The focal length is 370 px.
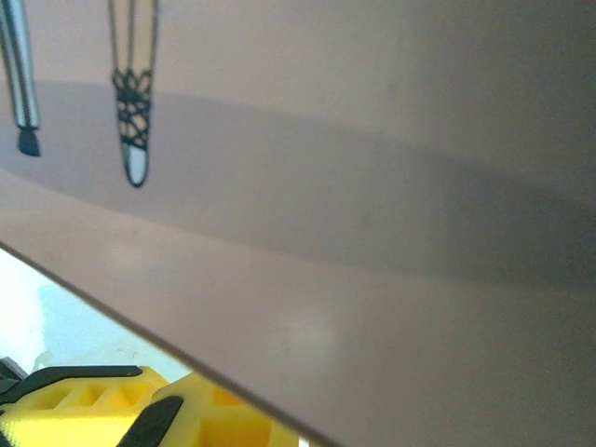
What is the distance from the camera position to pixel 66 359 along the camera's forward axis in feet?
0.919

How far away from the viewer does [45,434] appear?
99 millimetres

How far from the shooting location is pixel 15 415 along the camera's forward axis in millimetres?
101

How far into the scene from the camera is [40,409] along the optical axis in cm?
10.4

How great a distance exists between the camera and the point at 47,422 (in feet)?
0.326

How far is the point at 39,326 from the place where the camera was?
0.986 ft
